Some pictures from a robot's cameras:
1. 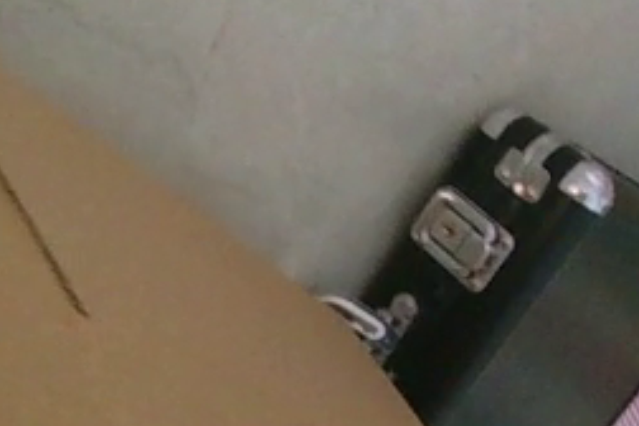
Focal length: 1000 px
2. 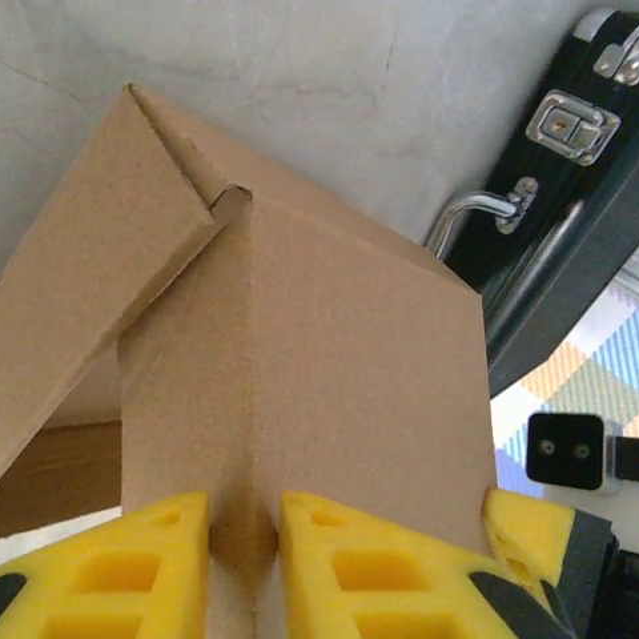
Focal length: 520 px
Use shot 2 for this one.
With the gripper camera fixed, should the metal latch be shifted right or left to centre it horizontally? left
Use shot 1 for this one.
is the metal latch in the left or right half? right
